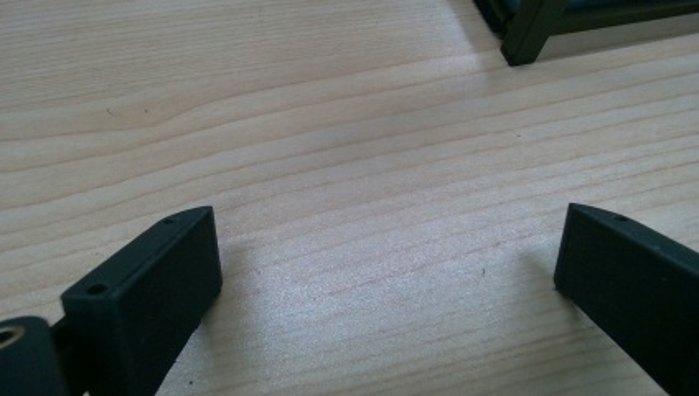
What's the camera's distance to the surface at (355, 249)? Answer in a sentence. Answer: The z-distance from the camera to the surface at (355, 249) is 3.3 inches.
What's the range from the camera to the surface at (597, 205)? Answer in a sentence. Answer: Looking through the camera, the surface at (597, 205) is about 3.5 inches away.
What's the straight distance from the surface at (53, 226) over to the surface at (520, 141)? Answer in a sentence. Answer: The estimated distance from the surface at (520, 141) to the surface at (53, 226) is 4.7 inches.
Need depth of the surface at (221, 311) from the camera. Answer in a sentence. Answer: In this image, the depth of the surface at (221, 311) is roughly 3.0 inches.
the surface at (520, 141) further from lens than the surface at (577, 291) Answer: yes
